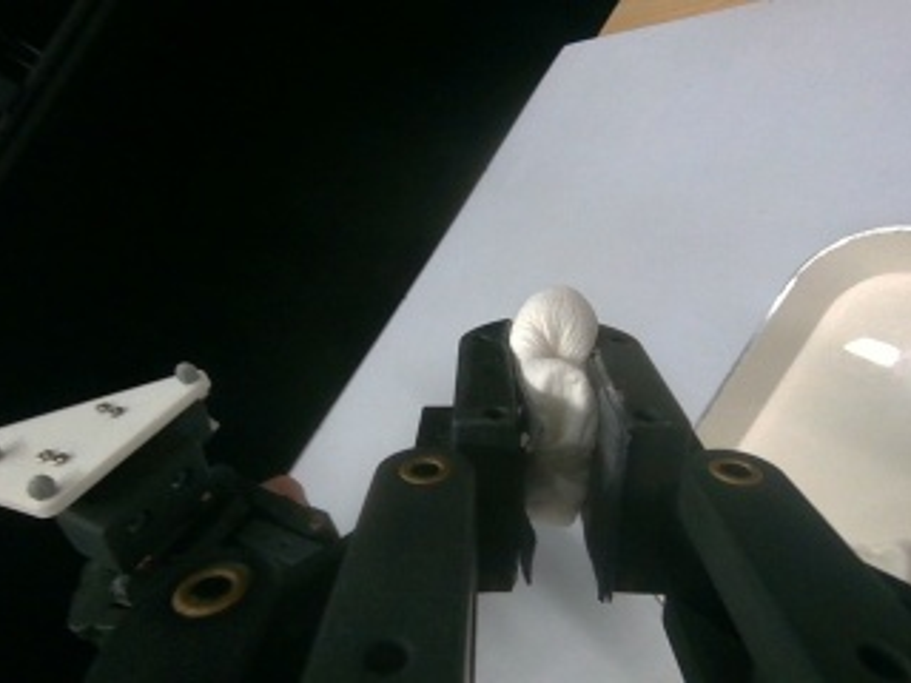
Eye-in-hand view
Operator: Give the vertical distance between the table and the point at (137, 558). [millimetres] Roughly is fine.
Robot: 158 mm
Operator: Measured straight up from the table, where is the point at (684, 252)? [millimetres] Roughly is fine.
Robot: 0 mm
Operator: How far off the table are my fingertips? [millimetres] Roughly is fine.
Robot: 139 mm
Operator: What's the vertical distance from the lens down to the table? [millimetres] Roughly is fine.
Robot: 209 mm
